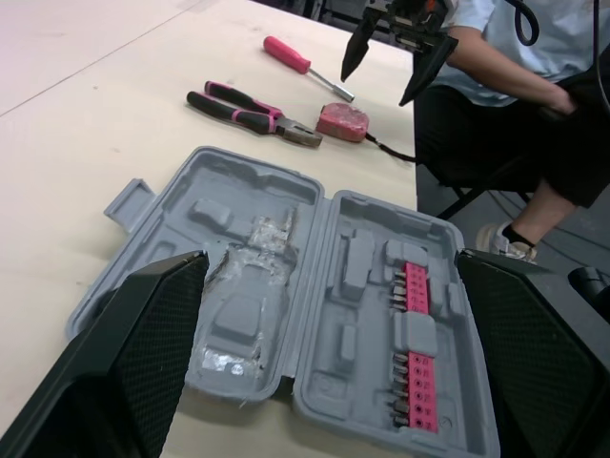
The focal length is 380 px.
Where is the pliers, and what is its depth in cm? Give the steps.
Pixel: (254, 114)
Opposite edges: (194, 91), (321, 139)
Apparent size = sqrt((321 - 194)^2 + (139 - 91)^2) = 136 px
Physical size: about 15.1 cm
Distance from the camera = focal length * physical size / apparent size = 380 * 15.1 / 136 = 42.2 cm
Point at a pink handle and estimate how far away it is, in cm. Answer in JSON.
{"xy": [274, 47], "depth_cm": 56.8}
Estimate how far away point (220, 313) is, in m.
0.241
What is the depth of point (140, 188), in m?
0.269
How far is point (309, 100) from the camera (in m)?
0.498
